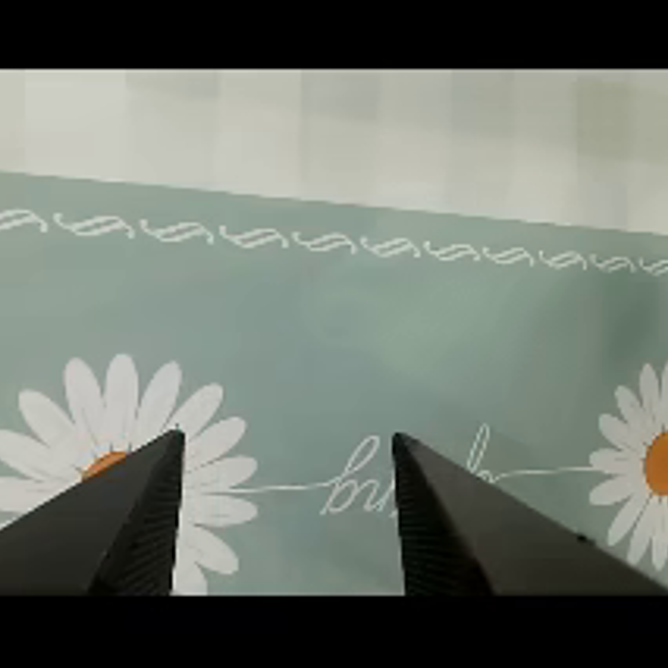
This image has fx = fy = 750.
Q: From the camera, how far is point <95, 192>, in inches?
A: I'd estimate 12.0 in.
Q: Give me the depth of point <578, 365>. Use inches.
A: Approximately 16.3 in.
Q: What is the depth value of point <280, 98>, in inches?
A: It's 13.3 in away.
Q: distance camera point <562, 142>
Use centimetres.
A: I'd say 40.3 cm.
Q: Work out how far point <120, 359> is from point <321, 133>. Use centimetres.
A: Roughly 13.6 cm.
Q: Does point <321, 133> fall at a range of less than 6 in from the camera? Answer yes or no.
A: No.
